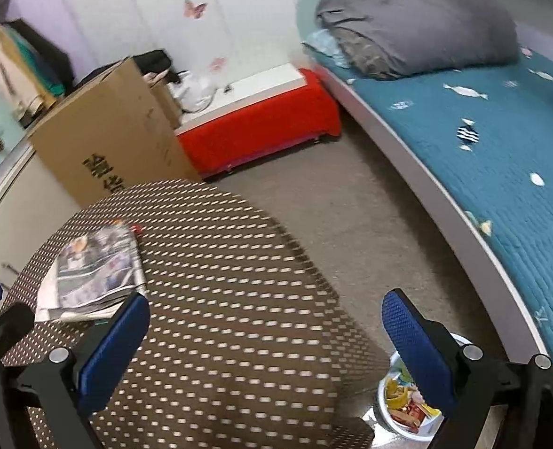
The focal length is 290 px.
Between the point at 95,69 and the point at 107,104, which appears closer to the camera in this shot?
the point at 107,104

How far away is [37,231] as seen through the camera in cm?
79.2

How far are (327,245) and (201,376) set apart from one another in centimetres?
93.9

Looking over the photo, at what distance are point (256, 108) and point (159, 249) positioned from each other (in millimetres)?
1122

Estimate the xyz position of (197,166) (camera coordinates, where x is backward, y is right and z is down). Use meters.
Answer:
(-1.420, -0.401, -0.297)

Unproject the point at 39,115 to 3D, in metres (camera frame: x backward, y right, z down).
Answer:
(-0.933, -1.093, -0.492)

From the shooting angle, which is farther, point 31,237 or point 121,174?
point 121,174

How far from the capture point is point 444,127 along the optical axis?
0.704m

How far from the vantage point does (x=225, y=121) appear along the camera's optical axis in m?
1.291

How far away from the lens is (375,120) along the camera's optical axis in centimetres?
90.1

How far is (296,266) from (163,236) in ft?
0.540

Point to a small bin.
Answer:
[414, 431]

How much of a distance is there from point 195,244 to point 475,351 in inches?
10.64

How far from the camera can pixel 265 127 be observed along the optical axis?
1.352 meters

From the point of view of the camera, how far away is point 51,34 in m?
0.923

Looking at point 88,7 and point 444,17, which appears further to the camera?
point 88,7

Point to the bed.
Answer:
(523,166)

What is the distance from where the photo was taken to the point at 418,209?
1067mm

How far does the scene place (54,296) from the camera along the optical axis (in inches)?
9.61
